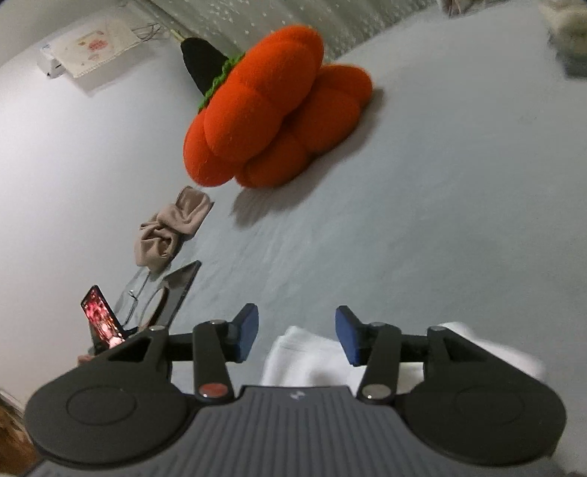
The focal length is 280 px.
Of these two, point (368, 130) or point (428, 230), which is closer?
point (428, 230)

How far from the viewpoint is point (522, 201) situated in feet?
0.541

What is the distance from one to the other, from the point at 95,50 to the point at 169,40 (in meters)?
0.927

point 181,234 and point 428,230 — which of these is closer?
point 428,230

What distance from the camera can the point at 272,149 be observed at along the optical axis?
476mm

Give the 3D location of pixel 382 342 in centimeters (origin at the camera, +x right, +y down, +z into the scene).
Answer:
(2.8, 3.3, 8.1)

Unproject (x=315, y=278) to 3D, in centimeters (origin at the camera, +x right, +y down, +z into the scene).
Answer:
(2.3, 4.2, 29.3)

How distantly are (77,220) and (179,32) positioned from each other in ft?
6.682

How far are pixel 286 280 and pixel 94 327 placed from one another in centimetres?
41.3

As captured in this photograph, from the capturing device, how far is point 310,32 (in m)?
0.412

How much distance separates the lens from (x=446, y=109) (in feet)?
1.021

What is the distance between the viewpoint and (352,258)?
272 mm

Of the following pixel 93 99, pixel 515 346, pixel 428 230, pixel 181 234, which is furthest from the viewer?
pixel 93 99

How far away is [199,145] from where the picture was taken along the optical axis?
45.0 cm

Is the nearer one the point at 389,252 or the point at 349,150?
the point at 389,252

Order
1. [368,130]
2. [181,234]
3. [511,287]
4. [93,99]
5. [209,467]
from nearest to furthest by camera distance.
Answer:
[209,467]
[511,287]
[368,130]
[181,234]
[93,99]

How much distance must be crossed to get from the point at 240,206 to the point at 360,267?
43.7cm

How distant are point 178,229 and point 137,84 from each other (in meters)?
1.946

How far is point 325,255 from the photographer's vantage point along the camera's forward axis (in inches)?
12.02

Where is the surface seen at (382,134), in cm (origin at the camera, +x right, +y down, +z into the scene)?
(13.4, -15.8, 38.9)

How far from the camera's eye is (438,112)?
32.0 centimetres

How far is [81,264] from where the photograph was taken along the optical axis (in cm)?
134.6

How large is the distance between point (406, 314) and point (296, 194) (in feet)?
1.016
